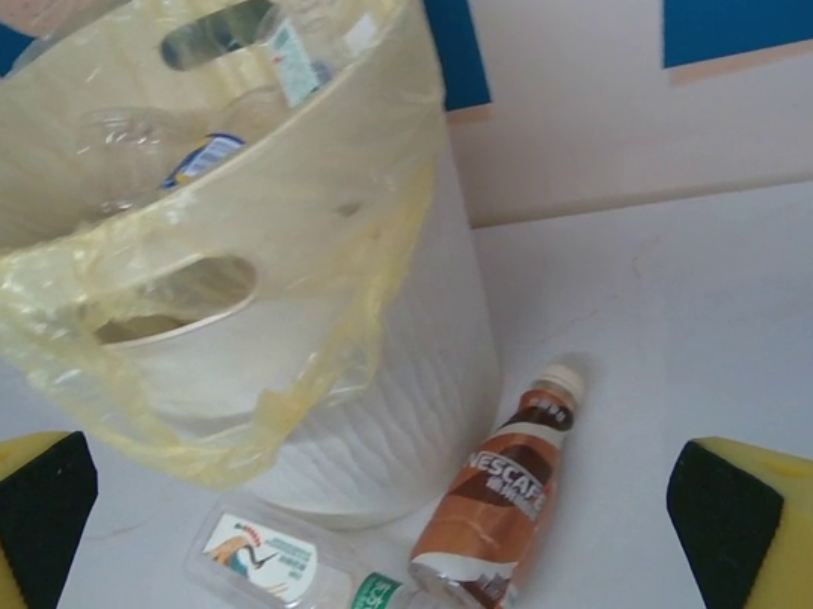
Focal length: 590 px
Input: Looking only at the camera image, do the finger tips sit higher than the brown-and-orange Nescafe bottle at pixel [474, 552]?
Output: yes
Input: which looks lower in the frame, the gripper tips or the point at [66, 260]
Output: the gripper tips
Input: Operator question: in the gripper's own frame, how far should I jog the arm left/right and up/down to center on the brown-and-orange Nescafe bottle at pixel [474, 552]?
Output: 50mm right / 206mm down
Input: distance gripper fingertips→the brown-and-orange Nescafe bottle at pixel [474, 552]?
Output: roughly 252mm
